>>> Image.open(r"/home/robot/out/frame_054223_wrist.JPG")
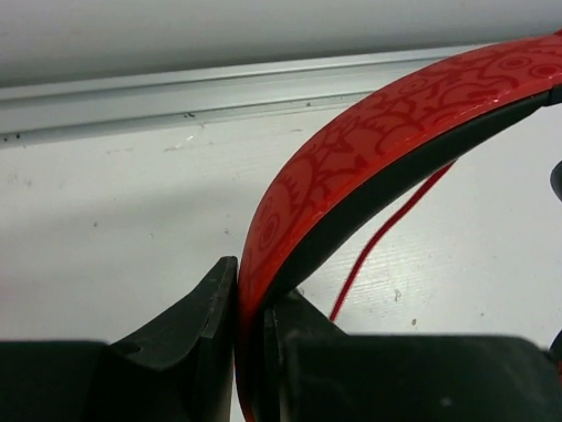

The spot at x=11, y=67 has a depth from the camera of 36 cm.
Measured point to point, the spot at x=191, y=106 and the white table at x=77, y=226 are 14 cm apart.
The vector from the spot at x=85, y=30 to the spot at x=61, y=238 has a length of 17 cm.
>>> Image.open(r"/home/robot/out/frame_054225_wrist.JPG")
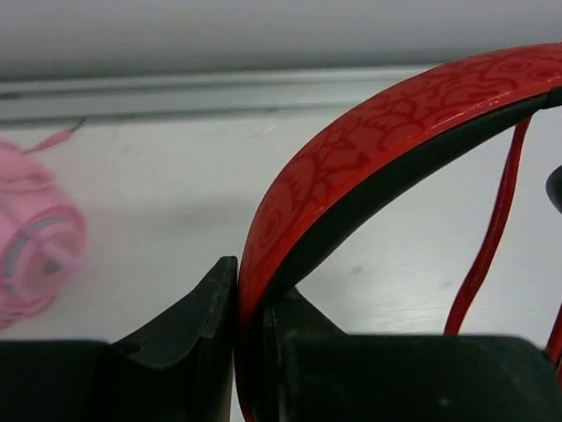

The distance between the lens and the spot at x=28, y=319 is 37 cm.
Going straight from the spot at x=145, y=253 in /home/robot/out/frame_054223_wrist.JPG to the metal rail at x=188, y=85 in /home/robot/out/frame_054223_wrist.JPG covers 16 cm.
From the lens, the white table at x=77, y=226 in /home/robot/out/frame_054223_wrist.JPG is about 33 cm away.
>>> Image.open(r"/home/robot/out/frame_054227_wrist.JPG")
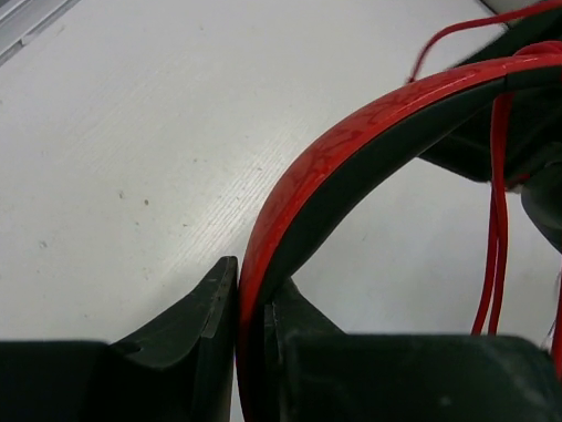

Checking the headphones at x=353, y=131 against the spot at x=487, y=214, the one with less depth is the headphones at x=353, y=131.
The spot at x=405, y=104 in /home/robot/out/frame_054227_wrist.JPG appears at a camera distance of 10 cm.
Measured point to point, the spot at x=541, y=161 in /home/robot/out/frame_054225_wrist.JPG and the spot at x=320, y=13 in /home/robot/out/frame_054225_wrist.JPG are 28 cm apart.
